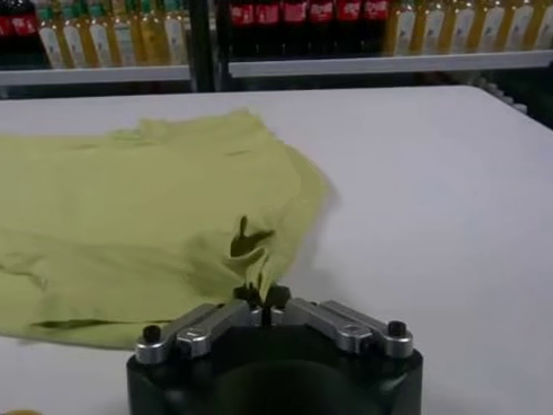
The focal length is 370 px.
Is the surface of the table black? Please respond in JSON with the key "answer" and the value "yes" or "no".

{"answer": "no"}

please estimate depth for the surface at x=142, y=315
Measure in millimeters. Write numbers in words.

Two hundred forty-five millimetres.

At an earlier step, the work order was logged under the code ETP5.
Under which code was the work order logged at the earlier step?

The code ETP5.

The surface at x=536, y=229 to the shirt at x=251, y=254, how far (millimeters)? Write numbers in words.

Two hundred thirty-one millimetres.

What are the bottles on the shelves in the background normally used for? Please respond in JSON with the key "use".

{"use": "holding liquids"}

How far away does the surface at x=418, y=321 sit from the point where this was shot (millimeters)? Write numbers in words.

Two hundred thirty-four millimetres.

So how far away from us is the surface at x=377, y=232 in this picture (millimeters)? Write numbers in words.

Three hundred six millimetres.

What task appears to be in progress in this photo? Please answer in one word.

Folding

